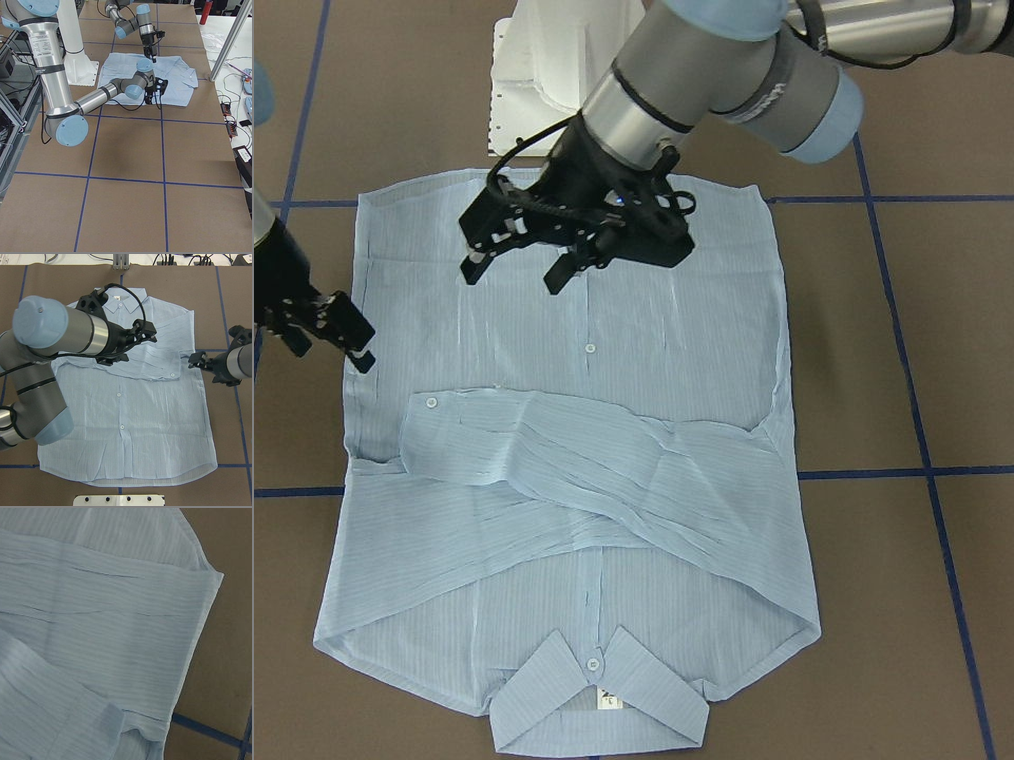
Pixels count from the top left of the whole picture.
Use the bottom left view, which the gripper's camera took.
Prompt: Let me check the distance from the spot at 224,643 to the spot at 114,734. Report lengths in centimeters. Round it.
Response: approx. 18 cm

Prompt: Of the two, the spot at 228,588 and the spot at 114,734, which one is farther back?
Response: the spot at 228,588

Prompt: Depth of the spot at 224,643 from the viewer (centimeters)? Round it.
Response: approx. 47 cm

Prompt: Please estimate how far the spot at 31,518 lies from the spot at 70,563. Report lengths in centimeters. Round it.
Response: approx. 5 cm

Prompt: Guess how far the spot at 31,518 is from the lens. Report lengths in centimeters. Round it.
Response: approx. 35 cm

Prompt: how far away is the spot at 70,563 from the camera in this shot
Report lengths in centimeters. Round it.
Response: approx. 36 cm

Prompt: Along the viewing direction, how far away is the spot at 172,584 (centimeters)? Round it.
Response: approx. 42 cm

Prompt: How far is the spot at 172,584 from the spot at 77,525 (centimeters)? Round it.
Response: approx. 11 cm

